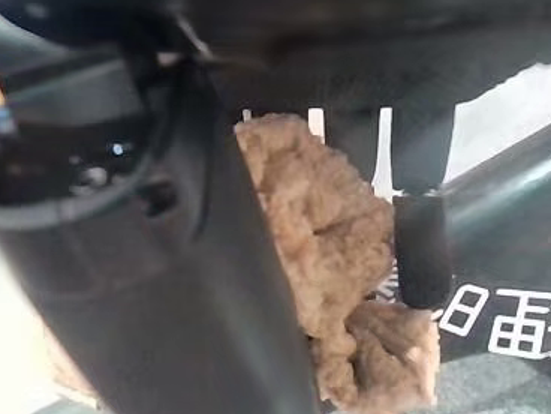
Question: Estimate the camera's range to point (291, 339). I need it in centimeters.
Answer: 6.8 cm, roughly.

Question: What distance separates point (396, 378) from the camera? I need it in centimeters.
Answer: 9.1 cm or so.

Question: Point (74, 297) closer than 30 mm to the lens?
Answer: No

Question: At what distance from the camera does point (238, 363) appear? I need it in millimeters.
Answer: It's roughly 60 mm from the lens.

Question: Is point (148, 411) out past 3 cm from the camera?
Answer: Yes

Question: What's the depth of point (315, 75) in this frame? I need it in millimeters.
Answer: Looks like 61 mm.

